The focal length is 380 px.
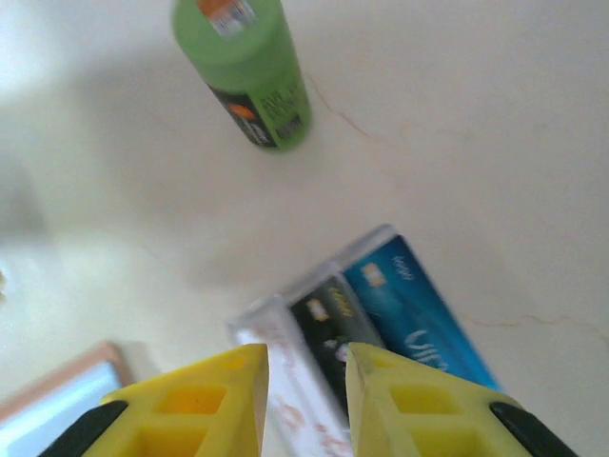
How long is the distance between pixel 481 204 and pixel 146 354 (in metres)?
0.24

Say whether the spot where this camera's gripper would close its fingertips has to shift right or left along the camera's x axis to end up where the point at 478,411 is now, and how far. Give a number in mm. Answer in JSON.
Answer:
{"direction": "right", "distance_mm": 27}

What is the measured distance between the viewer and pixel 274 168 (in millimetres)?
258

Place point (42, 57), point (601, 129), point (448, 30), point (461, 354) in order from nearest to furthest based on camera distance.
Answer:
point (461, 354) < point (601, 129) < point (448, 30) < point (42, 57)

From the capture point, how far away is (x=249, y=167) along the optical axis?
26.1 cm

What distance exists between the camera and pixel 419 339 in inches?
6.66

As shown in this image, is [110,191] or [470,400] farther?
[110,191]

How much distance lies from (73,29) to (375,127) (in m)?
0.26

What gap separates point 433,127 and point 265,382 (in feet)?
0.69

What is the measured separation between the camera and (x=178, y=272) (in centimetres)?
25.6

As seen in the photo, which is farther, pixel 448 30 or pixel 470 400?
pixel 448 30

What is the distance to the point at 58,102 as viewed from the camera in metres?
0.30

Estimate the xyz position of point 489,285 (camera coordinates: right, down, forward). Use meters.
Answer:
(0.112, 0.034, 0.224)

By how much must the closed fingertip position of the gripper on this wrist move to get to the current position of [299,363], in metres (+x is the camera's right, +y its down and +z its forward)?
(-0.003, 0.036, 0.100)

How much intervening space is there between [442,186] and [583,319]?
0.11 m

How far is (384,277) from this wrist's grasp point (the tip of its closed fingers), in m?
0.09

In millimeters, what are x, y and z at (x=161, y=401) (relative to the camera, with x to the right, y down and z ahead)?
(-25, 30, 65)

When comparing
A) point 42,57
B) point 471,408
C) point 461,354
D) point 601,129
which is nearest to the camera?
point 471,408

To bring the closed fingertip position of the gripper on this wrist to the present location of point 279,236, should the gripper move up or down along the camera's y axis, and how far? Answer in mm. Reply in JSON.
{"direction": "up", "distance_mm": 28}

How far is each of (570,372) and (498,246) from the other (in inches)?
3.14

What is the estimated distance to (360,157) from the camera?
250 mm

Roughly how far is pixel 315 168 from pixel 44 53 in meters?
0.25

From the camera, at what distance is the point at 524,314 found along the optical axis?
0.22 m

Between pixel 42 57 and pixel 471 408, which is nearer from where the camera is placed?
pixel 471 408

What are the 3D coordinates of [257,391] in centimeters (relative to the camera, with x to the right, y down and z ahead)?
(-0.9, 3.4, 7.7)

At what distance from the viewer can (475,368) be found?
0.16 meters

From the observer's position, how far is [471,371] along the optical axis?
0.525 ft
